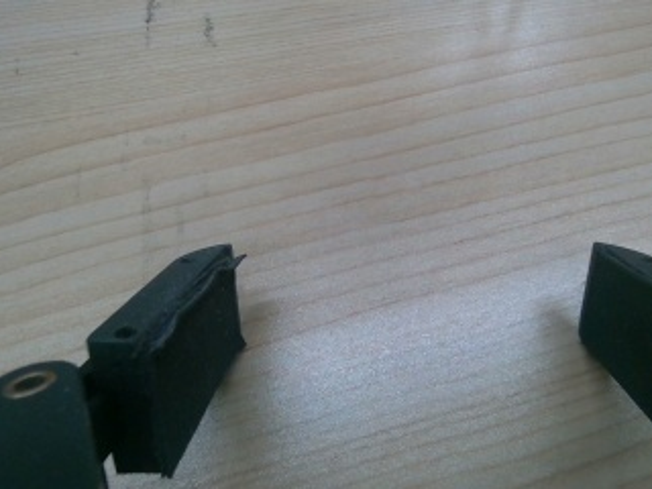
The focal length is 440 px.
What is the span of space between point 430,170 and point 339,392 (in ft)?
0.221

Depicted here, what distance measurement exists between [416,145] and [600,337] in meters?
0.074

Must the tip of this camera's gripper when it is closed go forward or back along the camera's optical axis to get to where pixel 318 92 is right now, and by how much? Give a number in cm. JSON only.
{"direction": "forward", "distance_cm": 3.2}

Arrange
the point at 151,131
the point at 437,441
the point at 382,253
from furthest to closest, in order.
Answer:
the point at 151,131 > the point at 382,253 > the point at 437,441

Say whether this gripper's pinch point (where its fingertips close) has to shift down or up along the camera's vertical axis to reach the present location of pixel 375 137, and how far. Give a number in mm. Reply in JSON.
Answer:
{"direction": "up", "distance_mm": 40}

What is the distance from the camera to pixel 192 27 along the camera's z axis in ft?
0.538

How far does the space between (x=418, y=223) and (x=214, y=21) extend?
0.360ft

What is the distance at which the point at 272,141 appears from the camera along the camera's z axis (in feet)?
0.448

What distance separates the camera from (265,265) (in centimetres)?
11.9

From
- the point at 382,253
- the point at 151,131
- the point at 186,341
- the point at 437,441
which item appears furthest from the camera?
the point at 151,131

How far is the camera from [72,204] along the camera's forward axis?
132mm

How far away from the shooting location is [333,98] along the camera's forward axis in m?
0.143

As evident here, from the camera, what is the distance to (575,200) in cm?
11.9

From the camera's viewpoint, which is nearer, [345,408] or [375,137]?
[345,408]

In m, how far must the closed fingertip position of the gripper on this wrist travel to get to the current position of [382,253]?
0.009

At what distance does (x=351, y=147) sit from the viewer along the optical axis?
0.437 feet

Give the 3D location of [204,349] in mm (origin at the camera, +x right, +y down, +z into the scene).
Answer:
(-21, 18, 79)

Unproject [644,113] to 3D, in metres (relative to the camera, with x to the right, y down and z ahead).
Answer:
(0.100, -0.041, 0.130)

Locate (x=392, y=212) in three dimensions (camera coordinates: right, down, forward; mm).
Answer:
(19, -9, 123)

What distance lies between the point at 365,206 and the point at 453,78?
0.057m

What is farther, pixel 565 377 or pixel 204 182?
pixel 204 182

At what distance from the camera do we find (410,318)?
109 mm

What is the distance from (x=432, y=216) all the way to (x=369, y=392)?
0.164ft

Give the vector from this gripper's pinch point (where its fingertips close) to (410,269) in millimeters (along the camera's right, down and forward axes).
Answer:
(3, -1, 2)

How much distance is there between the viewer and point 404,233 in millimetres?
120

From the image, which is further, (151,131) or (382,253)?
(151,131)
